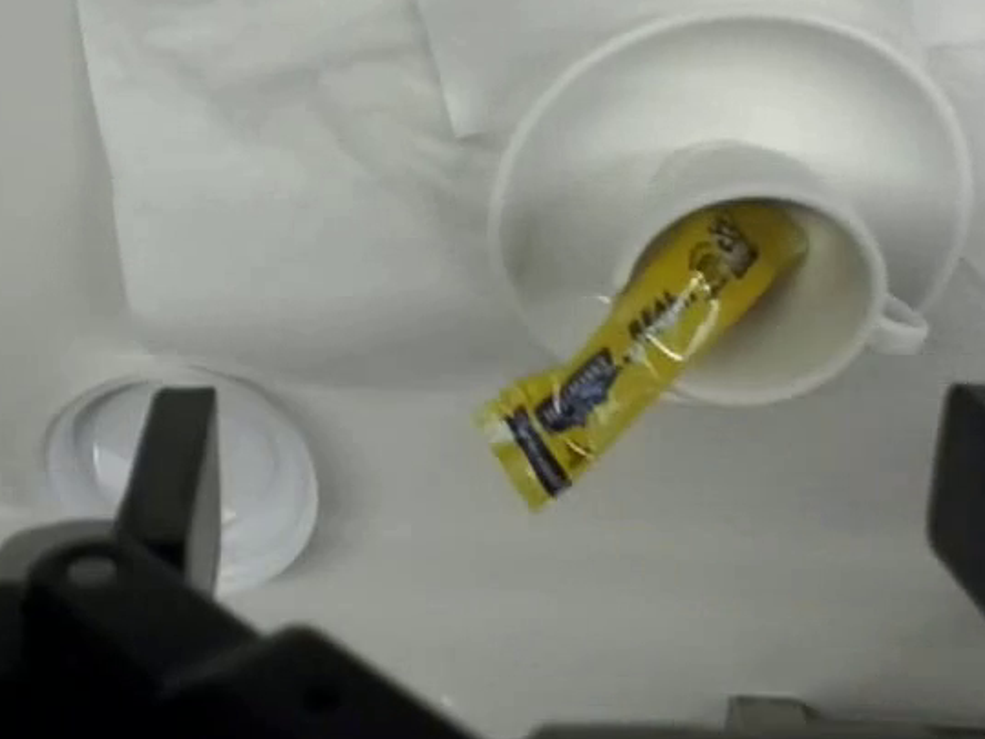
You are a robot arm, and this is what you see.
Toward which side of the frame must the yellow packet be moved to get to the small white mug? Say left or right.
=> right
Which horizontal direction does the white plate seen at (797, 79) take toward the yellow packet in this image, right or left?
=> left
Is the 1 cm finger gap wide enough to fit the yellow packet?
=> No
